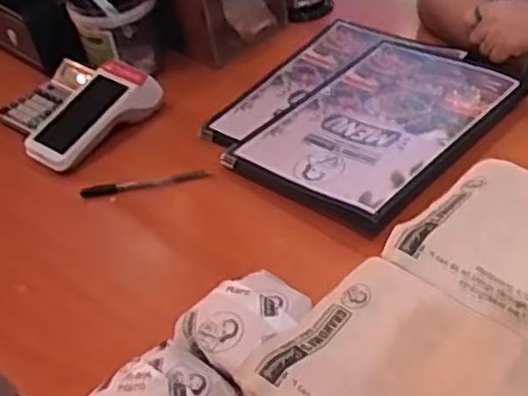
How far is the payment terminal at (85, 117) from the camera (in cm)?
86.1
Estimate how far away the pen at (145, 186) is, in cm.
81.0
